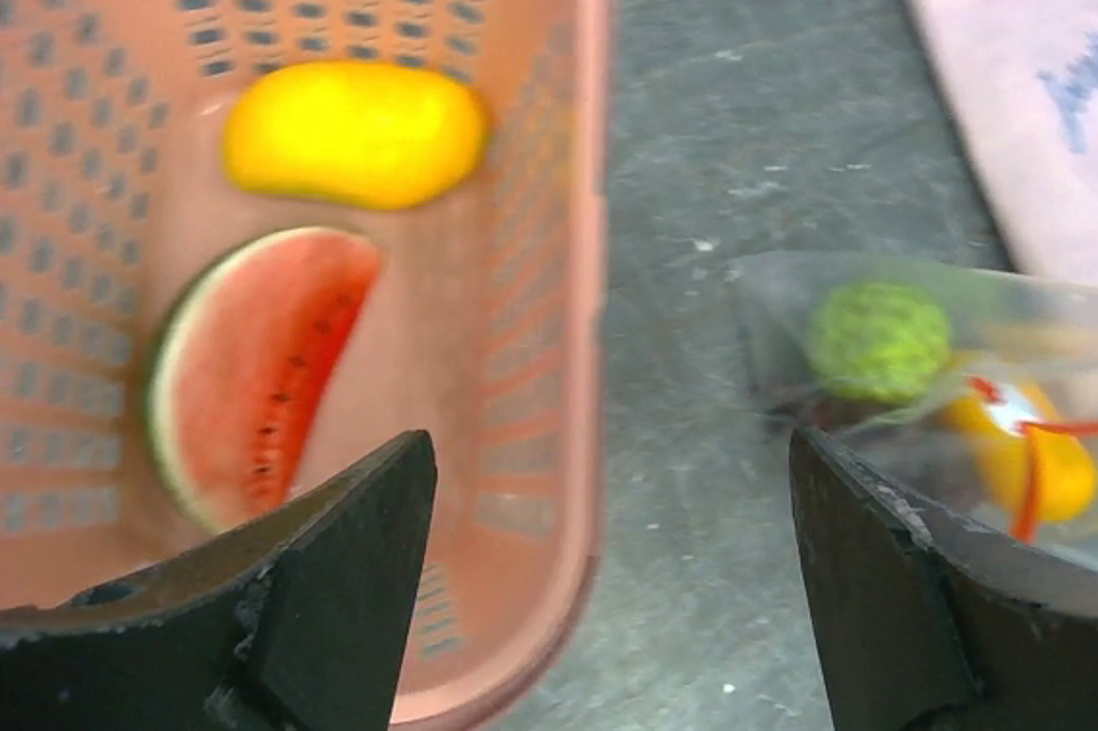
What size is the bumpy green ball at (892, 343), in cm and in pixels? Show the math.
Actual size ≈ 7.3 cm
Endpoints: (808, 333), (949, 350)
Size in pixels = √((949 - 808)² + (350 - 333)²) = 142 px
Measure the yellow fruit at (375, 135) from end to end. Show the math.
Actual size ≈ 11.4 cm
Endpoints: (228, 115), (483, 150)
Size in pixels = √((483 - 228)² + (150 - 115)²) = 257 px
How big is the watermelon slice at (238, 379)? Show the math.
Actual size ≈ 12.6 cm
Endpoints: (186, 508), (300, 229)
Size in pixels = √((300 - 186)² + (508 - 229)²) = 301 px
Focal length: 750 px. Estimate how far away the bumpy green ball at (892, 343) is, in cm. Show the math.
Depth = focal length · actual size / size in pixels = 750 · 7.3 / 142 = 38.6 cm
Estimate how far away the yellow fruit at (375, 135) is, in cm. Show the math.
Depth = focal length · actual size / size in pixels = 750 · 11.4 / 257 = 33.3 cm
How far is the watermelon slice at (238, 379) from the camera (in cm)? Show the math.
Depth = focal length · actual size / size in pixels = 750 · 12.6 / 301 = 31.4 cm
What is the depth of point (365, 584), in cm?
10.6
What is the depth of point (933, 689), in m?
0.080
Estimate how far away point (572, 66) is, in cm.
25.7
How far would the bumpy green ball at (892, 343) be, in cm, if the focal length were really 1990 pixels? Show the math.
Depth = focal length · actual size / size in pixels = 1990 · 7.3 / 142 = 102.3 cm
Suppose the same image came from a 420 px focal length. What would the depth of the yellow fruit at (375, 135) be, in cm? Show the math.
Depth = focal length · actual size / size in pixels = 420 · 11.4 / 257 = 18.6 cm
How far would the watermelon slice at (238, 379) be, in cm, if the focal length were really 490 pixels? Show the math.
Depth = focal length · actual size / size in pixels = 490 · 12.6 / 301 = 20.5 cm
